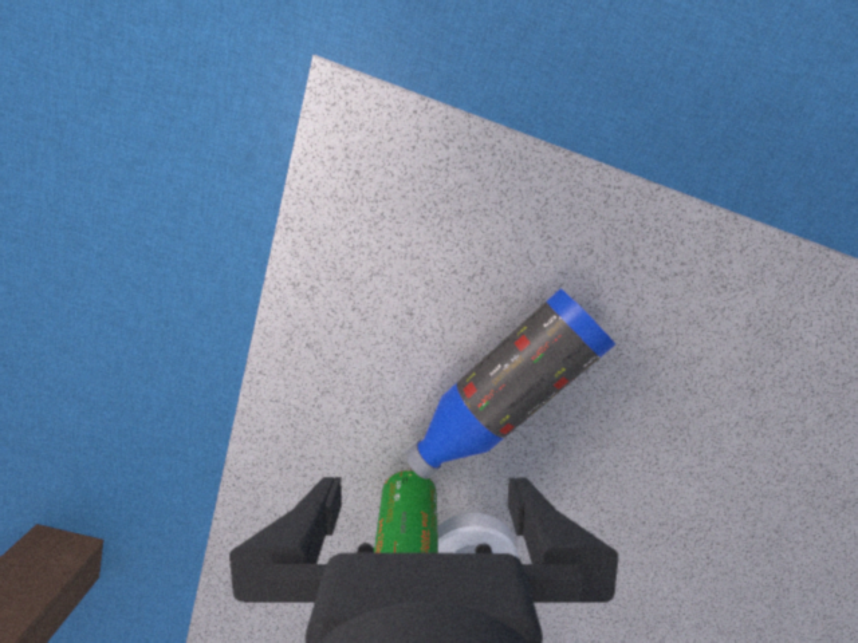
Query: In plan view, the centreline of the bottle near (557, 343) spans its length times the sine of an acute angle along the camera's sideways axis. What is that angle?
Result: 45 deg
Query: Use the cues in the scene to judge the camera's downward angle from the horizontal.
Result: 71 deg
